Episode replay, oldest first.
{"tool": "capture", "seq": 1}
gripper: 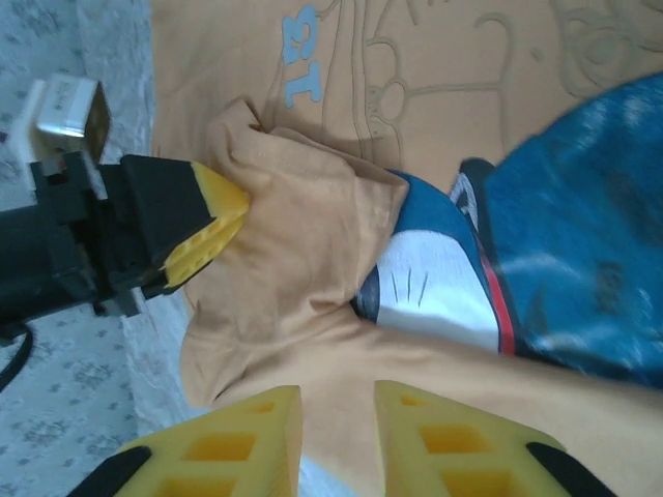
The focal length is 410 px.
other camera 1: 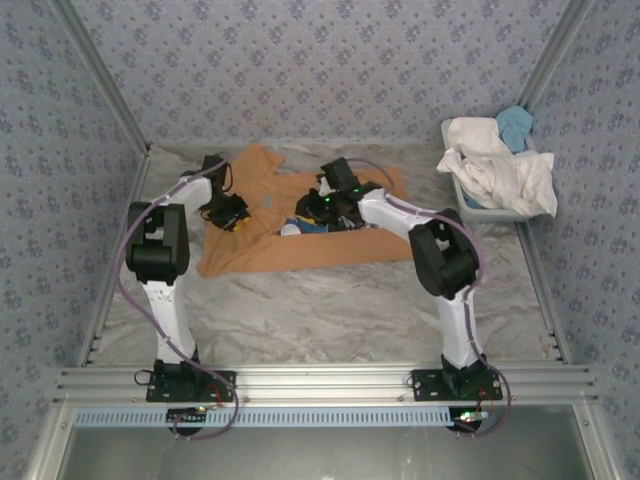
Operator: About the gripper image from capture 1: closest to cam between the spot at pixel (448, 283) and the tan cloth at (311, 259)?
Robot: The spot at pixel (448, 283).
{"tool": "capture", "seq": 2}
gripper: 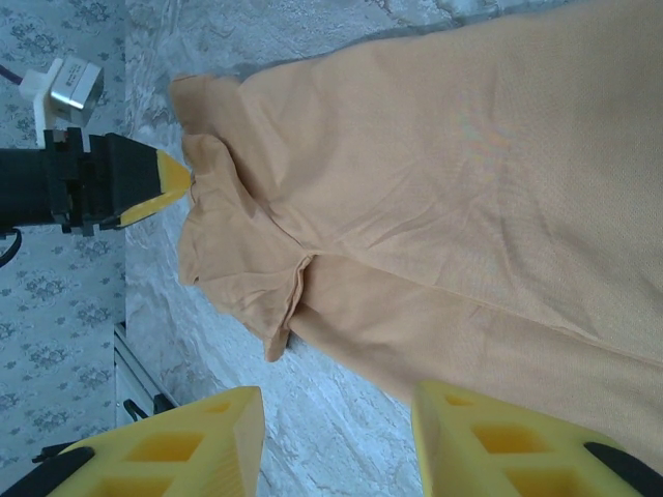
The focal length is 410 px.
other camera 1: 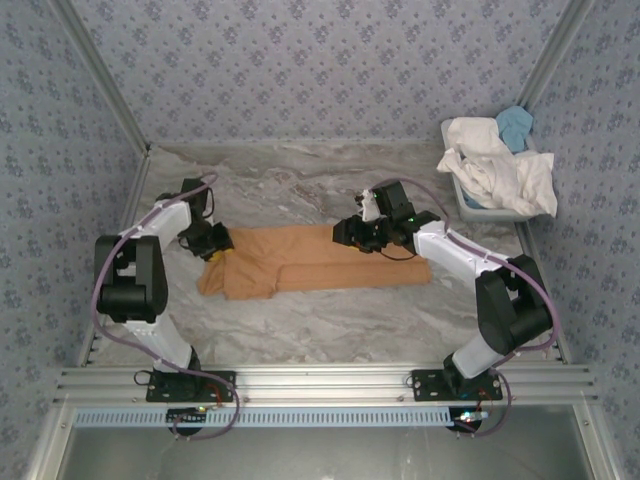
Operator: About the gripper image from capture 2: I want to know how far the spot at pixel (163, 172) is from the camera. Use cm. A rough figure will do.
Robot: 31 centimetres.
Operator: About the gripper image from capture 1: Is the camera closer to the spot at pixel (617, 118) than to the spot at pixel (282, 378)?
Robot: Yes.
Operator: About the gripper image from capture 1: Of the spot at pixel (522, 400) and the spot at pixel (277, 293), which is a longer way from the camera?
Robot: The spot at pixel (277, 293).
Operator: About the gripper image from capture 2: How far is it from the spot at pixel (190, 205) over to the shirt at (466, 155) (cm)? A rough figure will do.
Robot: 30 centimetres.
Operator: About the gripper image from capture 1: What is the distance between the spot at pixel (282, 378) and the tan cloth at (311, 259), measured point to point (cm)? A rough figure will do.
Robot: 9 centimetres.
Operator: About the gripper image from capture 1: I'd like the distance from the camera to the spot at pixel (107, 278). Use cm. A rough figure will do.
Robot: 19 centimetres.
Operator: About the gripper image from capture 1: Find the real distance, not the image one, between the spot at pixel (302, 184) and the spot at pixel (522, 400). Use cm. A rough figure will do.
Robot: 14 centimetres.
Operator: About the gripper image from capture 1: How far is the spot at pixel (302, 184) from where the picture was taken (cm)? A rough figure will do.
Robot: 21 centimetres.
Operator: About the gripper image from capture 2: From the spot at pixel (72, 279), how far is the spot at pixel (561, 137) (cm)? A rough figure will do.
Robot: 69 centimetres.
